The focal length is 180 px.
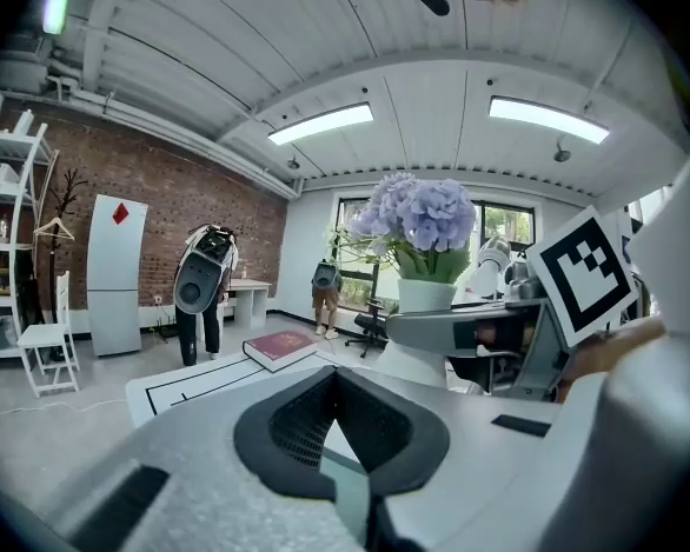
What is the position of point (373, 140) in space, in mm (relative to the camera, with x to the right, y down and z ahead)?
(398, -1775, 2014)

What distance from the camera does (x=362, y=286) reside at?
10.320ft

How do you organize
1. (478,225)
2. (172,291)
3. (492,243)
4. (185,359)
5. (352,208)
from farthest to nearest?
(352,208)
(478,225)
(172,291)
(185,359)
(492,243)

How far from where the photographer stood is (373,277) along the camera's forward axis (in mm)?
3074

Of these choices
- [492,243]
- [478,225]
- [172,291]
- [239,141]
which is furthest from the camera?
[478,225]

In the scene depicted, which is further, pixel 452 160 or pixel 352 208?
pixel 352 208

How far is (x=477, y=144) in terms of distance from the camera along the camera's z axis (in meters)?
1.61

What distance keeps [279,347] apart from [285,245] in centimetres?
331.5

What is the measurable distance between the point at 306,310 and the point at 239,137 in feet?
10.14

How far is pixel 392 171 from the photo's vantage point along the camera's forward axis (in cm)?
263.5

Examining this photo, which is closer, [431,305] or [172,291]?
[431,305]

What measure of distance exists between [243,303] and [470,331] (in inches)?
116.46

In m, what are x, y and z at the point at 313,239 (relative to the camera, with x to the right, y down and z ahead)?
(-0.590, -0.700, 3.318)

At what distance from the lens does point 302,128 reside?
1507 mm

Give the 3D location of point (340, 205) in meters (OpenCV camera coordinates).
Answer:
(-0.072, -1.391, 3.369)

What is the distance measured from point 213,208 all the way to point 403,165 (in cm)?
293.0

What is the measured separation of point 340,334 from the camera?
2915 mm

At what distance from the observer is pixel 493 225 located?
2.36 meters

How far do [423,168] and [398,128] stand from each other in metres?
0.92

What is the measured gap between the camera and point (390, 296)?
2979mm

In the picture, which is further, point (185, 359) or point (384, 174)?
point (384, 174)

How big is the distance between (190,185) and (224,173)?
1.948 feet

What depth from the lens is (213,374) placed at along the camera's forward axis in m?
0.36
